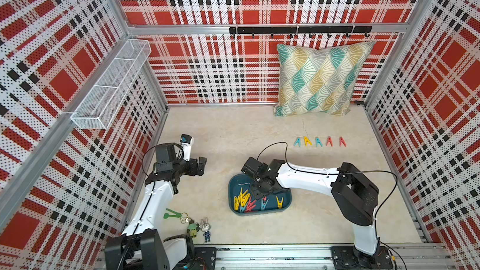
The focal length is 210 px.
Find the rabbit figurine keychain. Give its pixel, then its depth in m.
(205, 227), 0.798 m
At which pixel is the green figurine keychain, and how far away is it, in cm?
(194, 227), 80.7 cm
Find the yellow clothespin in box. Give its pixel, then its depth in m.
(241, 200), 0.866 m
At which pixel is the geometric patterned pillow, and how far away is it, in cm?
(321, 80), 95.6 cm
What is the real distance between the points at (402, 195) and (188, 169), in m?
0.88
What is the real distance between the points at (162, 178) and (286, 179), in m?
0.35
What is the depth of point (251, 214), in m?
0.84
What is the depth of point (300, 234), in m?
0.81
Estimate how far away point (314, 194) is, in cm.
90.5
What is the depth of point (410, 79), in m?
0.94
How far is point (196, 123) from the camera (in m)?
1.17
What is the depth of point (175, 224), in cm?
83.8
